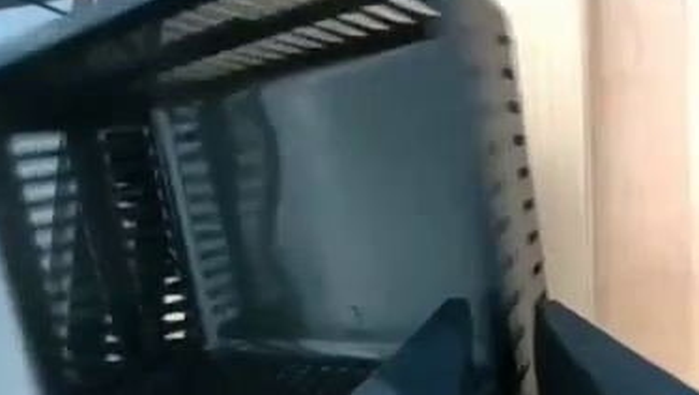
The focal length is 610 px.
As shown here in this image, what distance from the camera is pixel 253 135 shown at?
199 mm

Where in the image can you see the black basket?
(509, 291)

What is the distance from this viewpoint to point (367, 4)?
0.14m

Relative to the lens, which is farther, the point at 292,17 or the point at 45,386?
the point at 45,386

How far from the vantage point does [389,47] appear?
168mm

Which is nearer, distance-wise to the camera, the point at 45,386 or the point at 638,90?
the point at 45,386

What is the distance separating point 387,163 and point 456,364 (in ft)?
0.33

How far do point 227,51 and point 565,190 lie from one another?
0.12 metres

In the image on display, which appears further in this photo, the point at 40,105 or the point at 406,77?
the point at 40,105

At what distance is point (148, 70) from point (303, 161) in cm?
5.0

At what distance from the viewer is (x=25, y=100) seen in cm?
19.3

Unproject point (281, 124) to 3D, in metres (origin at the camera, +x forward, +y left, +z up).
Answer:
(0.193, 0.020, 0.022)

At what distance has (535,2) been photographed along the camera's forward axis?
228 mm

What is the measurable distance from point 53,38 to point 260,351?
0.350ft

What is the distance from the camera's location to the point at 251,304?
0.672ft

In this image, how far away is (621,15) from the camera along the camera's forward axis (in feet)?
0.82

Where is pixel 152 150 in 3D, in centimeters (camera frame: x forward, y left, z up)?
(21.7, 6.5, 1.5)

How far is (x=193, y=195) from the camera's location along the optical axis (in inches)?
8.41
